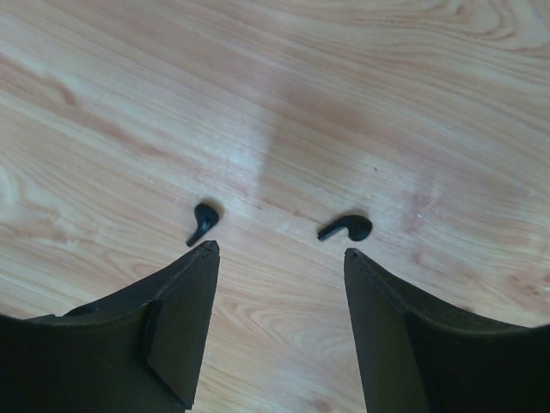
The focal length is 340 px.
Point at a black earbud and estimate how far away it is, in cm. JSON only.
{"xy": [359, 225], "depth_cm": 19.1}
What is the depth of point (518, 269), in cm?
19.7
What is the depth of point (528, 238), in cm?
18.9
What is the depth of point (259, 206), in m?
0.20
